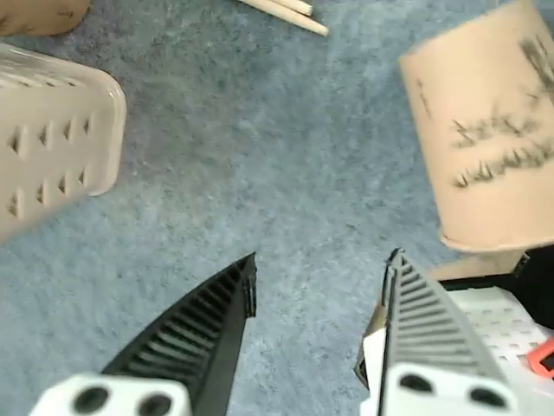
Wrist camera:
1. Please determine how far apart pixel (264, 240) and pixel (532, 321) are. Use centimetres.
15.3 centimetres
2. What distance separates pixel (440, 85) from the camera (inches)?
6.2 inches
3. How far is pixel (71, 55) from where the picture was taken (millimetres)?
211 millimetres
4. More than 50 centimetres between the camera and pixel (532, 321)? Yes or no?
no
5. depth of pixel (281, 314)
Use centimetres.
24.5 centimetres
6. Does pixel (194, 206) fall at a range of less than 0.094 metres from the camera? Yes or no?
no
